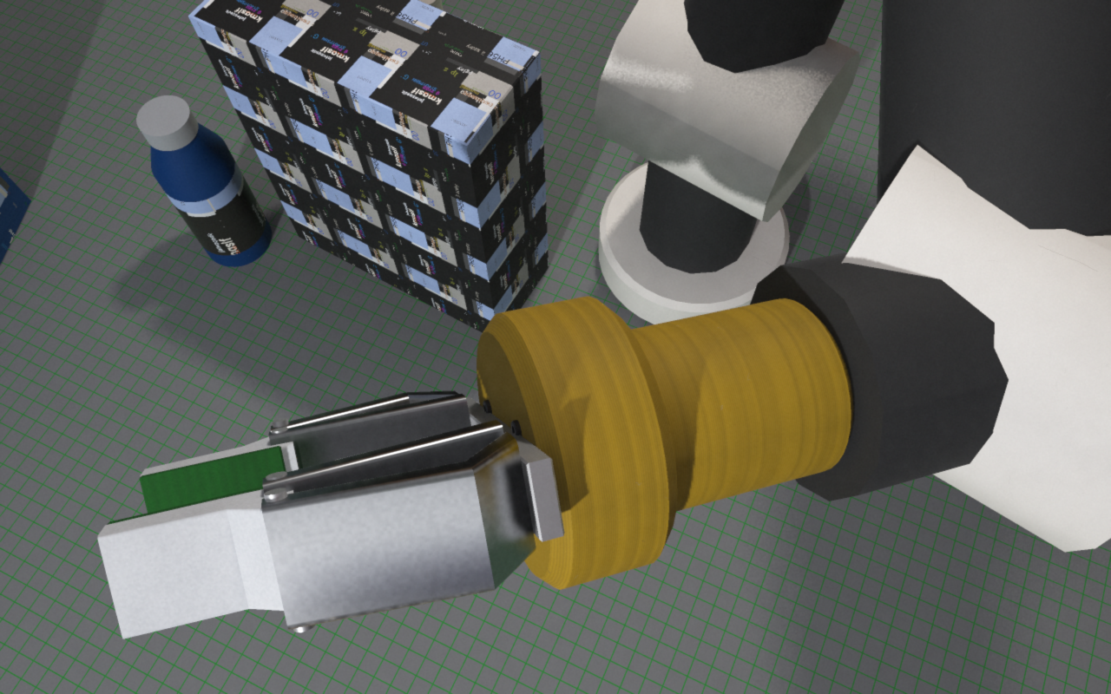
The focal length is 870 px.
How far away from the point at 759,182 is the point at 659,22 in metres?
0.092

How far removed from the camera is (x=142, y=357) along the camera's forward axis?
57.1cm

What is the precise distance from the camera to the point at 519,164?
0.461 metres

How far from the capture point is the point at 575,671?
482mm

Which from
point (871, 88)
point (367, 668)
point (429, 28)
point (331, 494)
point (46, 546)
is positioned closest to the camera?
point (331, 494)

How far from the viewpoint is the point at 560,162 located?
63.7 cm

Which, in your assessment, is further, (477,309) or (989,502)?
(477,309)

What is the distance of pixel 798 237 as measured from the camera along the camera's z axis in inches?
23.84

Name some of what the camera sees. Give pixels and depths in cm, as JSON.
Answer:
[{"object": "box", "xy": [395, 140], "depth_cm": 42.6}]

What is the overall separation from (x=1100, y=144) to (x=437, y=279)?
371mm

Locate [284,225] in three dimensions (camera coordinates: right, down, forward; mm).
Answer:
(-191, -85, 615)

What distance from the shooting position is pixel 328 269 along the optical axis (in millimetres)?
599

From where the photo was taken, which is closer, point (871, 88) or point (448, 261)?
point (448, 261)

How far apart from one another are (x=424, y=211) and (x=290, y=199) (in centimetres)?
13.4

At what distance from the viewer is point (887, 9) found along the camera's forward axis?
0.930ft

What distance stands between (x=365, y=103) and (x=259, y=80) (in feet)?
0.252

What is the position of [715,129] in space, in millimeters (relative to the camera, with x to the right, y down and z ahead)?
(77, -105, 422)

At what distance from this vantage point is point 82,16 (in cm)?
70.8
